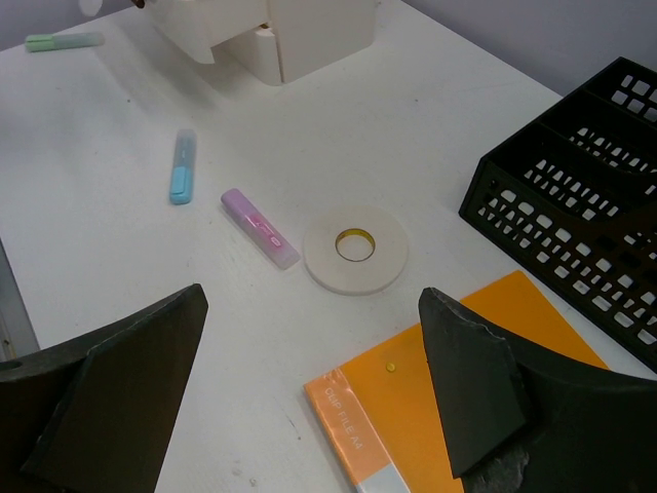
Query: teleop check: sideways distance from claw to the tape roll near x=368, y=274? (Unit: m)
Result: right by 0.045
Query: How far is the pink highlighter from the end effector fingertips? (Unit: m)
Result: 0.309
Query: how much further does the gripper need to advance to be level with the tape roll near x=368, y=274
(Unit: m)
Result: 0.158
